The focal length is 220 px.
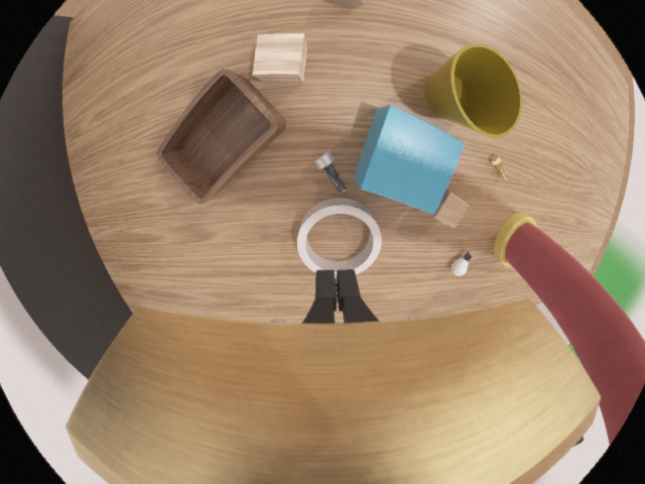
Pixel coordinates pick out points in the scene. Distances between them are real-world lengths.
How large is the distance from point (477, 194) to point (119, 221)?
0.535 meters

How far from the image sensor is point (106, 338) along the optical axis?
0.269 m

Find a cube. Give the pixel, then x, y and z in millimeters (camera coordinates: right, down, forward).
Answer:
(450,210), at (139, -34, 207)

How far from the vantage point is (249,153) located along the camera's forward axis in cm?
17.2

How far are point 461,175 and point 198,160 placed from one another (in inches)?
12.18

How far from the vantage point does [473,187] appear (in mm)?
225

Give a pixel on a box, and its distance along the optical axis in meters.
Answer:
(407,159), 0.171 meters

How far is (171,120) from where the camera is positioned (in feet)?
0.608

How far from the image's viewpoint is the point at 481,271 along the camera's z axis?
0.294m

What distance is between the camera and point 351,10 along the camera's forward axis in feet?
0.428

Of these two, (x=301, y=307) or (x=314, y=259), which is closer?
(x=314, y=259)

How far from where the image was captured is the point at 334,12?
133mm

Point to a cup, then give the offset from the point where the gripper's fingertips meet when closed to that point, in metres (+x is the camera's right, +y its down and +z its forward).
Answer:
(477, 91), offset (0.156, -0.175, 0.047)

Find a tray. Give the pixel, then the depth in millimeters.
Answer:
(219, 135), 198 millimeters

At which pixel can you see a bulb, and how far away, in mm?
[462,264], 263 mm

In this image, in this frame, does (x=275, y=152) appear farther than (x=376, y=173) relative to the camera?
Yes

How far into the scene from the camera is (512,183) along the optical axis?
217 millimetres

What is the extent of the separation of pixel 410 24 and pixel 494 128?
14.0 centimetres

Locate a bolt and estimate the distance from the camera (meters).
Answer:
(331, 170), 0.209 meters

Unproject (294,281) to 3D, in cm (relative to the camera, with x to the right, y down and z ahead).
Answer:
(-3.9, 5.5, 29.9)

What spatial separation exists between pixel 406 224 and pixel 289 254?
0.151m

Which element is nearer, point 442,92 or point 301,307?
point 442,92

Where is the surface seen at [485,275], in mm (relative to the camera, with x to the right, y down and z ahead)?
(278, 58, 299)
